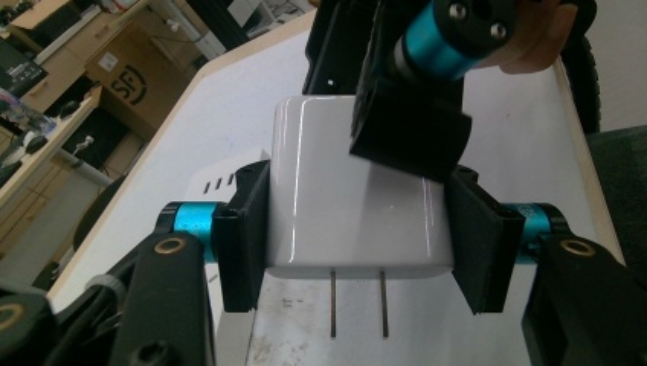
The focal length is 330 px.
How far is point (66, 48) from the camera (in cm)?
238.1
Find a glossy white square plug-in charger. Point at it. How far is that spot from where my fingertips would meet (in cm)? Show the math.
Where the fingertips would meet: at (351, 205), depth: about 11.4 cm
Glossy white square plug-in charger: at (357, 217), depth: about 8.5 cm
Ahead = object depth - fingertip depth = 8.5 - 11.4 = -2.9 cm
Right of the fingertips: about -0.1 cm
Down from the fingertips: about 0.1 cm
Straight-line distance = sqrt(ahead^2 + right^2 + down^2) = sqrt((-2.9)^2 + (-0.1)^2 + 0.1^2) = 2.9 cm
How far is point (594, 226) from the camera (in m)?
0.154
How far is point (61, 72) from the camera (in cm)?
235.6
